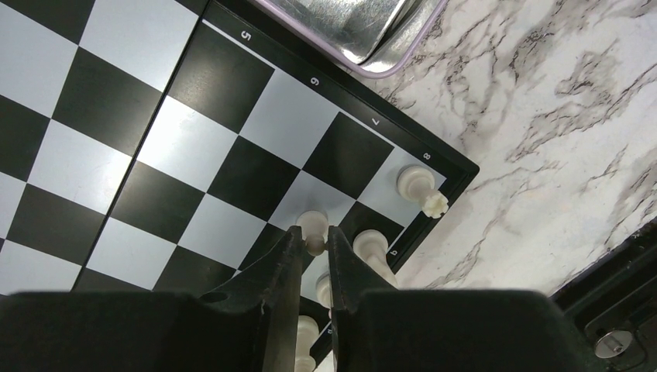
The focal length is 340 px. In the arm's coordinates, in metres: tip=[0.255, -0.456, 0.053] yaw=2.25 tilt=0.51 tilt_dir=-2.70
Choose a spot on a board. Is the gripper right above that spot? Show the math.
Board: pixel (174, 159)
Spot straight below the gripper: (312, 218)
Gap right in the image: about -0.060 m
Gap up in the image: about 0.031 m
Image right, in the arm's axes = (cos(yaw), sin(yaw)) = (cos(2.25), sin(2.25)) = (-0.628, 0.778)
Image up, in the arm's axes = (-sin(yaw), cos(yaw)) = (-0.778, -0.628)
Move = gap right * image right + gap up * image up = -0.060 * (-0.628, 0.778) + 0.031 * (-0.778, -0.628) = (0.014, -0.066) m
Target = tip + move = (0.255, -0.456) + (0.014, -0.066) = (0.269, -0.522) m
Length of the move = sqrt(0.014^2 + (-0.066)^2) = 0.067 m
Lined up (within 0.02 m)? 0.067 >= 0.02, so no
